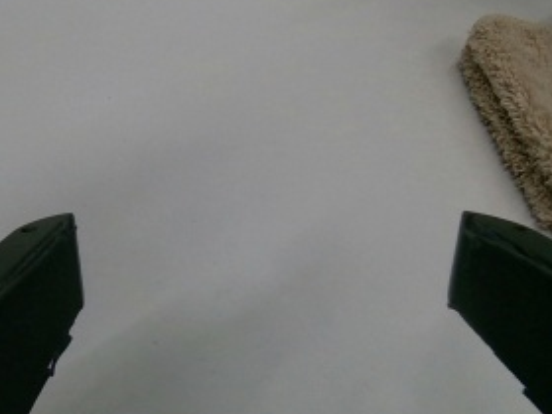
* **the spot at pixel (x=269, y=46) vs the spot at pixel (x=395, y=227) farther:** the spot at pixel (x=269, y=46)
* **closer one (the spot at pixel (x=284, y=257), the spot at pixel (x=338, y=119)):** the spot at pixel (x=284, y=257)
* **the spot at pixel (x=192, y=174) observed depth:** 6.6 in
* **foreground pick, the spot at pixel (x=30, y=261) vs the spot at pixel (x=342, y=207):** the spot at pixel (x=30, y=261)
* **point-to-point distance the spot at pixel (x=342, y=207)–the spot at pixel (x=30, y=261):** 4.8 in
